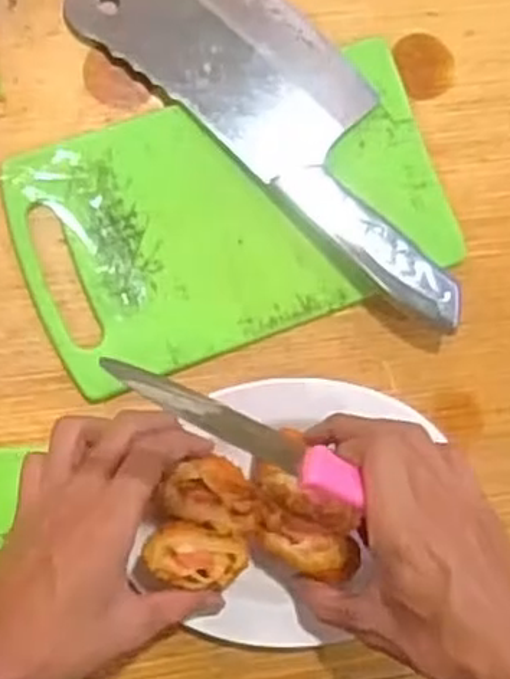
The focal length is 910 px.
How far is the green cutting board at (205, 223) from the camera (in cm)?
50.6
